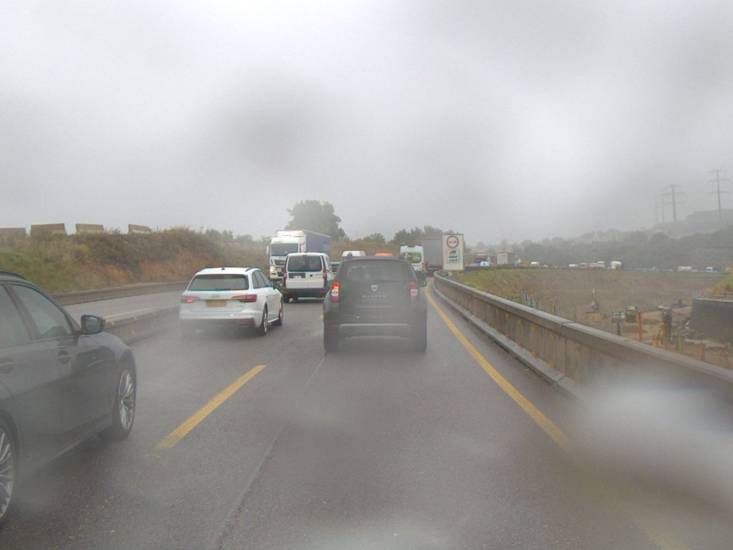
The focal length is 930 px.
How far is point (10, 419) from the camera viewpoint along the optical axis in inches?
189

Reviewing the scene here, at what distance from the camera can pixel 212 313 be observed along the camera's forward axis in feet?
61.7

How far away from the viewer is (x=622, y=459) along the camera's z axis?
716 cm

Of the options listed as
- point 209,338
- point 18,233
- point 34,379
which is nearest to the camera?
point 34,379

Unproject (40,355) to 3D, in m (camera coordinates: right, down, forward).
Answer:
(-2.11, 0.50, 6.08)

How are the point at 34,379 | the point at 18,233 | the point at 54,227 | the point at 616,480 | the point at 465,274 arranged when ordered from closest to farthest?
the point at 34,379, the point at 616,480, the point at 465,274, the point at 18,233, the point at 54,227

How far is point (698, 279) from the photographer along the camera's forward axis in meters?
7.03

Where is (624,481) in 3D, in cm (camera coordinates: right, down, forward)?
(191, 145, 682)

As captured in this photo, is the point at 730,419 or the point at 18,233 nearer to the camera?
the point at 730,419

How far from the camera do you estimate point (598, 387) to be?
9079mm

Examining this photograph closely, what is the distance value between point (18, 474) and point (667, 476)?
173 inches

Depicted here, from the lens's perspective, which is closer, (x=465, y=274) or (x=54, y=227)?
(x=465, y=274)

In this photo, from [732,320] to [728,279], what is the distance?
306 millimetres

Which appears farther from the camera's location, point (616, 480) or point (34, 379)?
point (616, 480)

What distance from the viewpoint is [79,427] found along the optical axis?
677 cm

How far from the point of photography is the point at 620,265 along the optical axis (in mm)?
8631

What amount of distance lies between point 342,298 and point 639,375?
334 inches

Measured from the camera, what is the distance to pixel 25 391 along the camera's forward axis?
560 cm

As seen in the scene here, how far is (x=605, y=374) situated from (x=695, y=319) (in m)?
2.18

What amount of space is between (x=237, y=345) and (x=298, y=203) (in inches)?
177

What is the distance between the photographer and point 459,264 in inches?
2078

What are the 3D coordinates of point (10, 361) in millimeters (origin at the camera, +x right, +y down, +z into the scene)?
(-2086, 486, 5500)

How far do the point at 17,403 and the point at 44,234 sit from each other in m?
59.1
